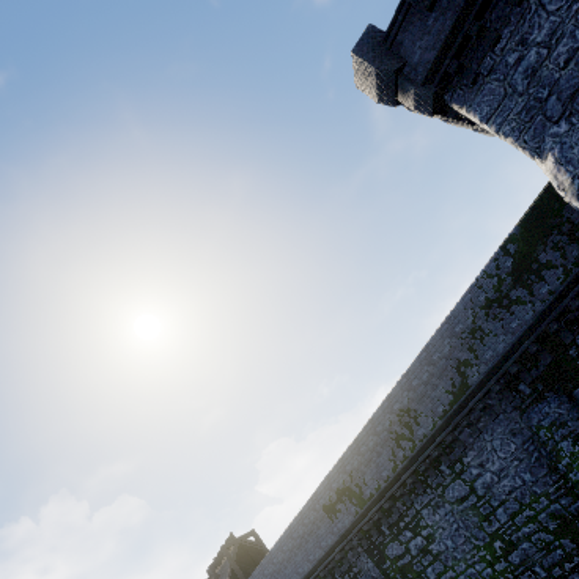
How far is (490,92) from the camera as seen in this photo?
15.3m

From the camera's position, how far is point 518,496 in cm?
1796

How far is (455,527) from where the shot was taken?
19860mm

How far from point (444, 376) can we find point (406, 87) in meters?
10.3

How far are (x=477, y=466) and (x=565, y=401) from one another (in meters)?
4.55

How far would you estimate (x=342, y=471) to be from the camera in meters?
23.5

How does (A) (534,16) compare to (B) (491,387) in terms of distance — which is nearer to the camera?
(A) (534,16)

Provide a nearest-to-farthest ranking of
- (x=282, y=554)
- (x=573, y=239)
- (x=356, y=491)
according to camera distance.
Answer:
(x=573, y=239) < (x=356, y=491) < (x=282, y=554)

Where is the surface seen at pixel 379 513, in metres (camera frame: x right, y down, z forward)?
(4.34, 10.75, 22.48)

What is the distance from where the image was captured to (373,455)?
22118 mm

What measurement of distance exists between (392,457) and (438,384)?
13.9 ft

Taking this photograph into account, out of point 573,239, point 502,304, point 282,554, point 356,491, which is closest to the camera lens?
point 573,239

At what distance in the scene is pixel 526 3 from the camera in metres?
14.5

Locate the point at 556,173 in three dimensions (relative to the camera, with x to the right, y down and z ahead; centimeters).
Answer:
(706, -289, 1386)

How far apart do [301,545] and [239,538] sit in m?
10.1

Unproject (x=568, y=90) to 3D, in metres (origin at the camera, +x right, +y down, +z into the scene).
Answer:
(7.19, -4.92, 13.82)

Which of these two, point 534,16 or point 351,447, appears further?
point 351,447

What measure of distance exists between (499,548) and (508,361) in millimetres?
7716

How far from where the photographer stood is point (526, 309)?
56.3ft

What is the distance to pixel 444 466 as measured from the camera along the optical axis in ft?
66.0

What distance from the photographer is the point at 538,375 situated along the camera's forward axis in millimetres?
17374

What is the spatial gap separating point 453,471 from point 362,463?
442 centimetres

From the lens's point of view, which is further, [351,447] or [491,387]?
[351,447]
